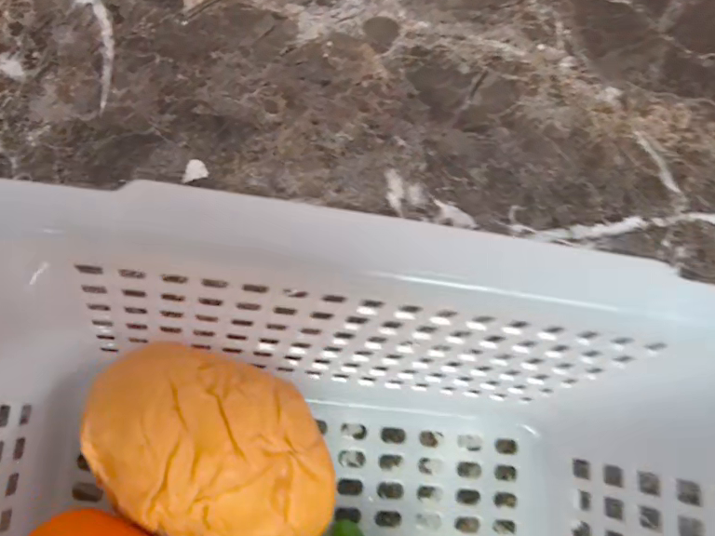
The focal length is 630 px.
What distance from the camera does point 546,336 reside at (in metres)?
0.187

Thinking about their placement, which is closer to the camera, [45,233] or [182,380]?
[45,233]

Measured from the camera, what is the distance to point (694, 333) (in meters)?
0.179

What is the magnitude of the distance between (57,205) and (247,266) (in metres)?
0.046

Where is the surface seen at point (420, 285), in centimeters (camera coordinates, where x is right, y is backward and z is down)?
(1.5, -16.0, 0.4)

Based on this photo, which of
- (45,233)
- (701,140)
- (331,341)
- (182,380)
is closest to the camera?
(45,233)

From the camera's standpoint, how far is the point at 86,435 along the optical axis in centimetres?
17.6

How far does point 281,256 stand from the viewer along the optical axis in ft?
0.489

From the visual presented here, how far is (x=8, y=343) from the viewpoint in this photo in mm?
178

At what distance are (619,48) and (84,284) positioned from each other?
0.268 m

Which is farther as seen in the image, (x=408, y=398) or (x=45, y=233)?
(x=408, y=398)

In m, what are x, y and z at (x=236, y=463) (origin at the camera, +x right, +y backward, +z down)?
(-0.035, -0.175, 0.051)

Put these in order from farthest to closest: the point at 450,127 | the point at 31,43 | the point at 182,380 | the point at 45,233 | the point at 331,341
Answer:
the point at 450,127
the point at 31,43
the point at 331,341
the point at 182,380
the point at 45,233

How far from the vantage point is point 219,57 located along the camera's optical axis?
25.7 cm

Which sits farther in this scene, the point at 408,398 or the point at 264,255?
the point at 408,398

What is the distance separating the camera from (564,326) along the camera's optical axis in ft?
0.587

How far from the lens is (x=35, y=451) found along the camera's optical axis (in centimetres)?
20.6

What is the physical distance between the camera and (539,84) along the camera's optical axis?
0.296 meters

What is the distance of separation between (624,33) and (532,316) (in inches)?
7.87

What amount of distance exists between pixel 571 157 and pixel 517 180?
3.0 centimetres

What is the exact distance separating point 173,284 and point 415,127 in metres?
0.150

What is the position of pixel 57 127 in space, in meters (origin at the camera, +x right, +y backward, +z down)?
(-0.120, -0.235, -0.052)

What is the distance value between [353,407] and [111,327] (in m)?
0.099
